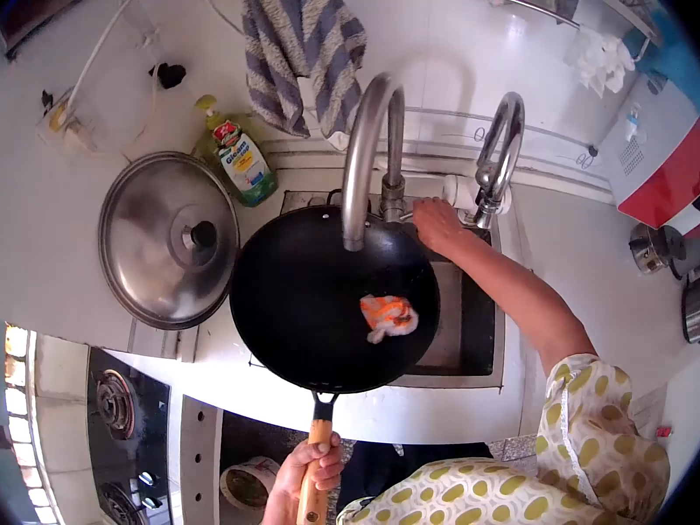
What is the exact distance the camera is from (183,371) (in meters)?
0.491

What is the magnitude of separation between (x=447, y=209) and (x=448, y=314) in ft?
1.135

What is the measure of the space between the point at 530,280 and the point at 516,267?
0.095 ft

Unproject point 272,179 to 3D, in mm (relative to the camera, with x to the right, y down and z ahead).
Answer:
(-181, -193, 591)

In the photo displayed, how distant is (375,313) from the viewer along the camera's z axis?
20.33 inches

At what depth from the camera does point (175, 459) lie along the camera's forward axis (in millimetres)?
412

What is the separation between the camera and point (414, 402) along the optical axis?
43.8cm

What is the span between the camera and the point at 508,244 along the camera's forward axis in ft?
1.725

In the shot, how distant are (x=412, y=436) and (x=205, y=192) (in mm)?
615

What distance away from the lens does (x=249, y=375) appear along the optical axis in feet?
1.584

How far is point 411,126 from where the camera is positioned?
501mm

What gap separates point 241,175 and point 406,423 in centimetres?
58.6

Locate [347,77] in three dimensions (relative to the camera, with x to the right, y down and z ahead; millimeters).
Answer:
(0, -187, 227)

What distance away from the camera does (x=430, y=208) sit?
1.333 feet

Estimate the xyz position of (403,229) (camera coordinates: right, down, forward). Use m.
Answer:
(0.104, -0.064, 0.513)

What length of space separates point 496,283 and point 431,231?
0.422ft

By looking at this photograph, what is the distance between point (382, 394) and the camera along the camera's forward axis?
449mm

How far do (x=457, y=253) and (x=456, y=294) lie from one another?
0.351 m
